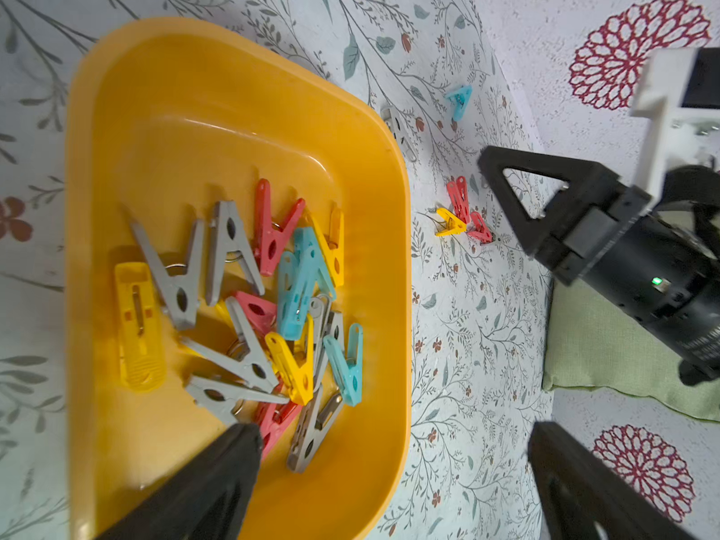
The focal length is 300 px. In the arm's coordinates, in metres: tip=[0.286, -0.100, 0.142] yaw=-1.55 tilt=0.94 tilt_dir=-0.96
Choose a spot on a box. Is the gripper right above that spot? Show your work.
Box: at (272, 299)
Going straight down, the gripper lands at: (251, 364)
Error right in the image: about 0.022 m
Error up in the image: about 0.032 m
Image right, in the arm's axes = (cos(yaw), sin(yaw)) = (cos(-1.55), sin(-1.55)) = (0.021, -1.000)
Image up, in the arm's axes = (-sin(yaw), cos(yaw)) = (1.000, 0.021)
Move = error right * image right + error up * image up = 0.022 * (0.021, -1.000) + 0.032 * (1.000, 0.021) = (0.032, -0.021) m
Goal = tip + move = (0.286, -0.100) + (0.032, -0.021) = (0.318, -0.121) m
Distance to move = sqrt(0.032^2 + (-0.021)^2) = 0.038 m
Lined up (within 0.02 m)? 0.038 >= 0.02, so no
